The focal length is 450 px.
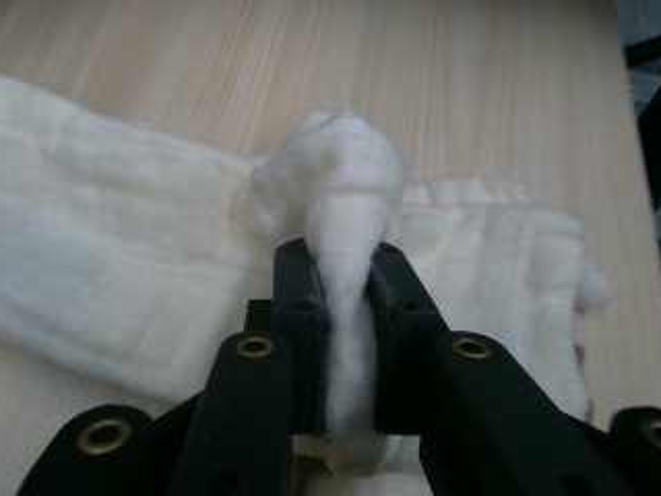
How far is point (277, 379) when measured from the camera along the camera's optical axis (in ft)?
0.20

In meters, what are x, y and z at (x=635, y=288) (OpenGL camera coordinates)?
(0.093, -0.012, -0.144)

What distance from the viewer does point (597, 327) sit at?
0.14 meters

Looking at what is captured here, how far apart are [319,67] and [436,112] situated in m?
0.04

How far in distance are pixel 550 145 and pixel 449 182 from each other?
59 millimetres

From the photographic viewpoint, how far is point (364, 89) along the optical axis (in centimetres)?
15.7

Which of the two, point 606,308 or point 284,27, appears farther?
point 284,27

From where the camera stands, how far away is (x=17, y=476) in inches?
3.65

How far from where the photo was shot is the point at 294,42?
16.1 centimetres

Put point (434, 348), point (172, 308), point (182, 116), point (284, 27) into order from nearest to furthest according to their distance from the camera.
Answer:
1. point (434, 348)
2. point (172, 308)
3. point (182, 116)
4. point (284, 27)

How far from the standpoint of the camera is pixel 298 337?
0.08m

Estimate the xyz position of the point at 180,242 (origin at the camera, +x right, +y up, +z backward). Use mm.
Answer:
(-34, 1, -99)

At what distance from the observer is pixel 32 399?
99 mm

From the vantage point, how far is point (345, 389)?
8.2cm

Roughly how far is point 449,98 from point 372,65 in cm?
3.0

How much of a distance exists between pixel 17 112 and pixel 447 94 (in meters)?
0.13

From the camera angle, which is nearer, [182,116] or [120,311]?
[120,311]

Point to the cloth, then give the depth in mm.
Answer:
(67, 236), 94 mm
